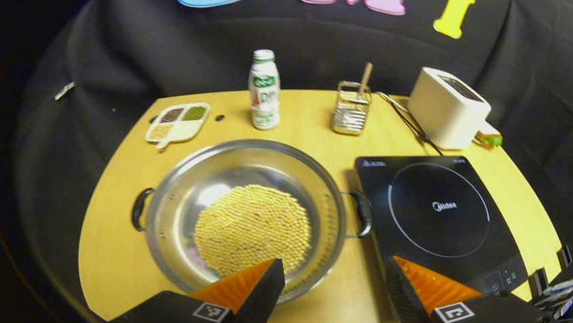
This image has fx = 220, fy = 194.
Question: Give me the range from the camera to the pot at column 246, row 219. (in millimetres)
Answer: approximately 333 mm

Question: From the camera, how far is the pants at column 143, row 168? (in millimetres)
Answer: can't see any pants

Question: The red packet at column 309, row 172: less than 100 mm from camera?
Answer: red packet not visible

Question: Where in the image do you see the cooktop, and how far from the camera (in millimetres)?
Answer: column 440, row 215, 249 mm

